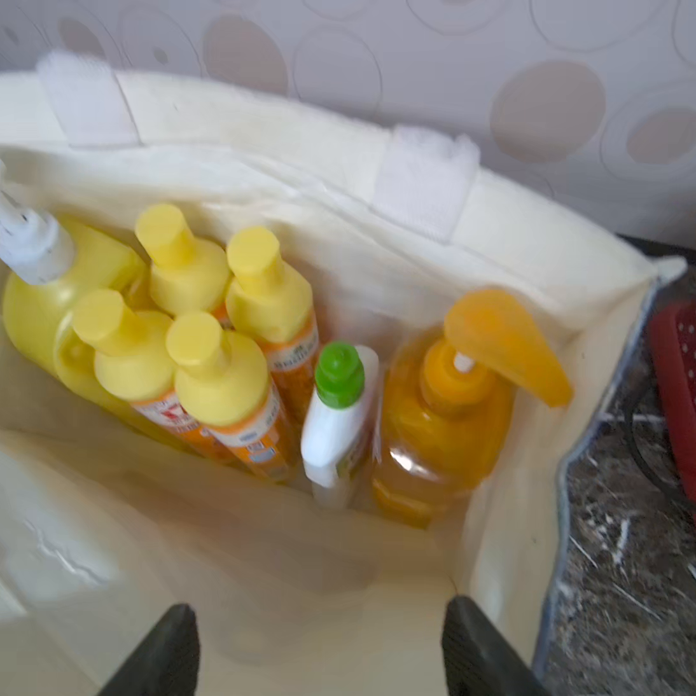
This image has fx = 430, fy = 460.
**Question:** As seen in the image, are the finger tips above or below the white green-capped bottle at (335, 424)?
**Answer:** below

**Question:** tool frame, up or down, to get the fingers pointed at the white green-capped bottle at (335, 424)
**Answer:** down

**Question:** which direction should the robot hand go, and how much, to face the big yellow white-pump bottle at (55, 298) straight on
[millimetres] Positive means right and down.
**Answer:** (-155, -17)

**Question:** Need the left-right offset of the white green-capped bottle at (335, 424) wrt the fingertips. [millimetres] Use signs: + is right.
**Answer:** 8

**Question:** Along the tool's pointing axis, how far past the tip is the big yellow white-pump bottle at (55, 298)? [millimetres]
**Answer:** 176

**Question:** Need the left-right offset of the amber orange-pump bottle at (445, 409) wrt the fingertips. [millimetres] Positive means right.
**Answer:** 60

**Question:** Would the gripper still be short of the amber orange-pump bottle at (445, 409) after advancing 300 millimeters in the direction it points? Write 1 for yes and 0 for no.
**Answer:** 0

